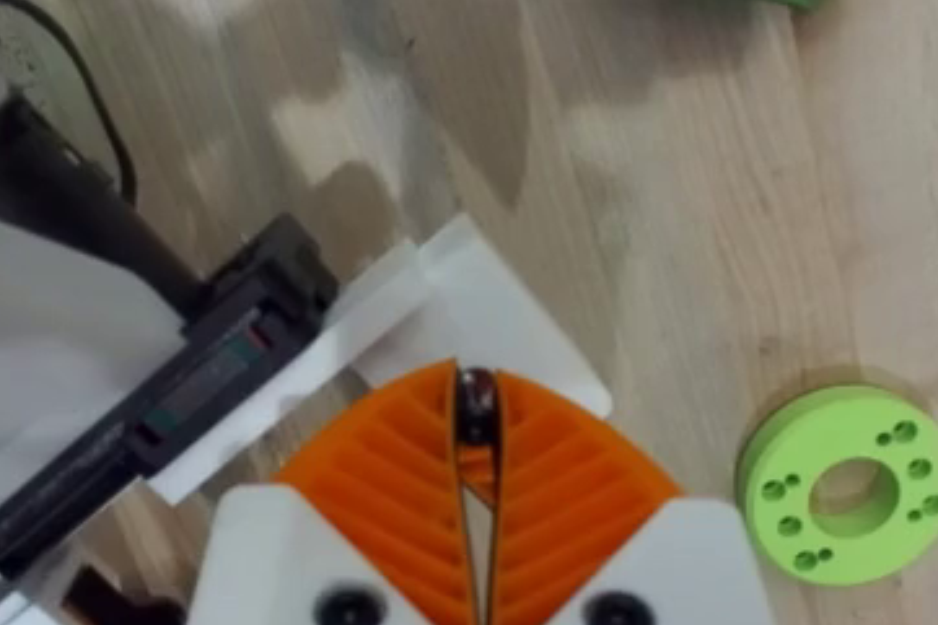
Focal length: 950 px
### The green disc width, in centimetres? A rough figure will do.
My estimate is 9 centimetres.

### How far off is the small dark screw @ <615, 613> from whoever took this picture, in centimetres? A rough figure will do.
Its depth is about 12 centimetres.

